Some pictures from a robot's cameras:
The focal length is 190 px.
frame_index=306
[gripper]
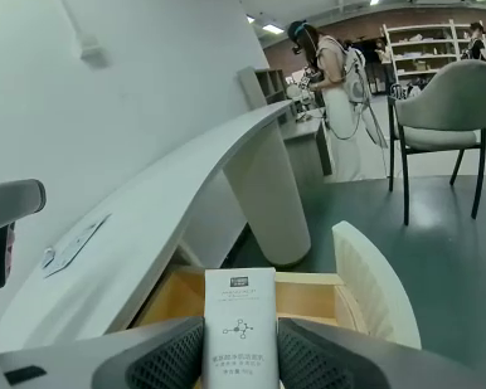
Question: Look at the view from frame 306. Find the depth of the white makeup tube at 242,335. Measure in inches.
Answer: 3.3 inches.

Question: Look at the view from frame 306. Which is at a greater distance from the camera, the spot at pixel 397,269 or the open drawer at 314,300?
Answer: The spot at pixel 397,269.

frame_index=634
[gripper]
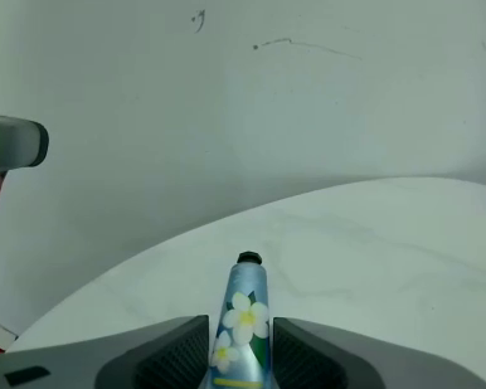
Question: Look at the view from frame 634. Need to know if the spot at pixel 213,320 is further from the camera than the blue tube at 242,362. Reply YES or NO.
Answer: YES.

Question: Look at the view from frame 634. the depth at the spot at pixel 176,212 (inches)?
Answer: 10.1 inches.

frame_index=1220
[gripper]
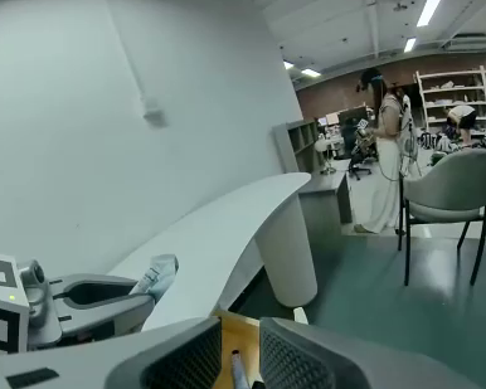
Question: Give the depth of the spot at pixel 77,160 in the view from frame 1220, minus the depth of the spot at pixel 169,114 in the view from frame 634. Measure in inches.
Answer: 16.5 inches.

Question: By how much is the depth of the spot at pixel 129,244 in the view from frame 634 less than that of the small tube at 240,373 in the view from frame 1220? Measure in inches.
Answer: 2.6 inches.

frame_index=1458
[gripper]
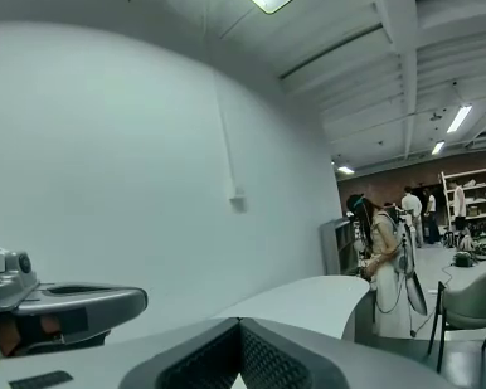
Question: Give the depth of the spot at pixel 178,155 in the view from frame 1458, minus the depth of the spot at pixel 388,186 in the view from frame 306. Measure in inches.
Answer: -12.9 inches.

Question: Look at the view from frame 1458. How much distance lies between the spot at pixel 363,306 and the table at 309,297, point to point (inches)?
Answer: 40.8 inches.

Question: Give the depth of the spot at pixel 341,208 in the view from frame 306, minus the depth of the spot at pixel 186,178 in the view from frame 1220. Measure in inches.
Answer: 6.8 inches.

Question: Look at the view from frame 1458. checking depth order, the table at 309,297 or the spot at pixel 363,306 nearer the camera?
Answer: The table at 309,297.

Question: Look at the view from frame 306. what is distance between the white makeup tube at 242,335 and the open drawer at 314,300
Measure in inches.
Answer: 6.7 inches.

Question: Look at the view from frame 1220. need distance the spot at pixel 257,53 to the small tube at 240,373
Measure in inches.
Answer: 88.8 inches.

